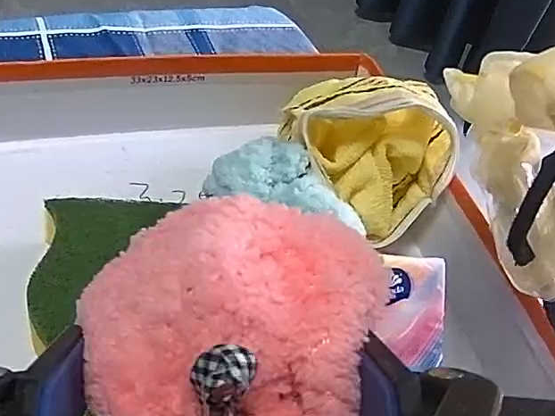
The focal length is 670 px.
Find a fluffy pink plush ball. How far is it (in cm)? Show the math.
Pixel: (229, 295)
Edge pixels: (80, 327), (358, 356)
Apparent span = √((358 - 80)² + (356 - 327)²) = 280 px
True span ≈ 5.5 cm
Distance = focal length × true span / apparent span = 670 × 5.5 / 280 = 13.2 cm
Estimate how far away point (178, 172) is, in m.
0.301
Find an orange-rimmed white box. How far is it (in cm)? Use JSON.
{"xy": [6, 134], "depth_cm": 28.9}
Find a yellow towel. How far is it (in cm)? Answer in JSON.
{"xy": [385, 152], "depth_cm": 26.7}
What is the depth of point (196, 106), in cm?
31.5
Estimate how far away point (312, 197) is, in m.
0.237
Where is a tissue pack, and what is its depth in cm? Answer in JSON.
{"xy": [417, 303], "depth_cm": 21.1}
